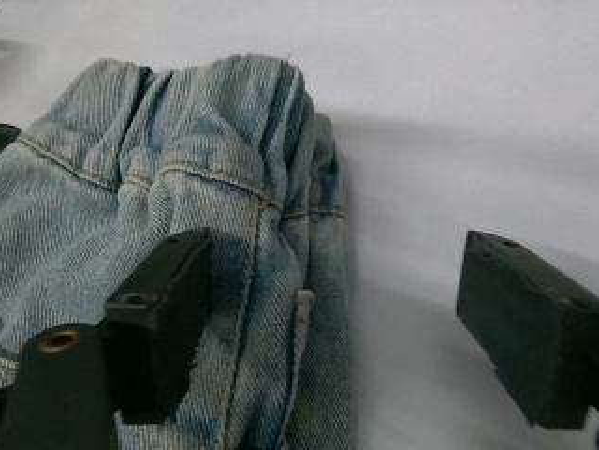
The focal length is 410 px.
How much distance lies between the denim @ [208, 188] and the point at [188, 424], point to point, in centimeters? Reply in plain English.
The actual distance between the denim @ [208, 188] and the point at [188, 424] is close to 5.4 cm.

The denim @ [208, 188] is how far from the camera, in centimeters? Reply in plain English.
From where the picture was taken, the denim @ [208, 188] is about 10.3 cm away.

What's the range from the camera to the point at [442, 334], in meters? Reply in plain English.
From where the picture was taken, the point at [442, 334] is about 0.121 m away.

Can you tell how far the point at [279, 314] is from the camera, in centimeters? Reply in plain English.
In camera coordinates, the point at [279, 314] has a depth of 10.0 cm.

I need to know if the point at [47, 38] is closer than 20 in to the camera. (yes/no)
Yes.

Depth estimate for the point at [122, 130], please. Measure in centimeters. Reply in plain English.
From where the picture was taken, the point at [122, 130] is about 13.7 cm away.

